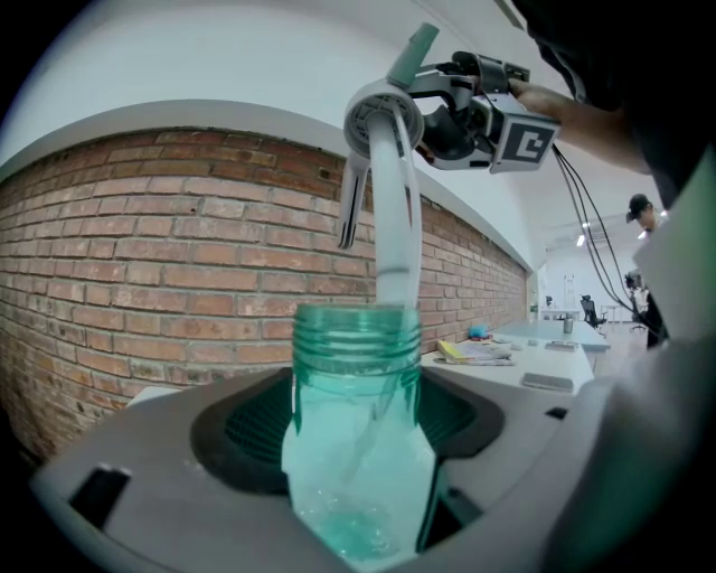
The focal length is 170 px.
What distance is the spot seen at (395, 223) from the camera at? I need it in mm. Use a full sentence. From where the picture was taken, the spot seen at (395, 223) is about 94mm away.
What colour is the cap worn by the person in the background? The cap is black.
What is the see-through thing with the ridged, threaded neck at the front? A green plastic bottle
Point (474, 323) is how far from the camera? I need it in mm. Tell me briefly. The camera depth at point (474, 323) is 901mm.
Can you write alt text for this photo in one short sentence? A wide-angle wrist-camera view of an open green bottle with a pale tube above it, in a room with a brick wall.
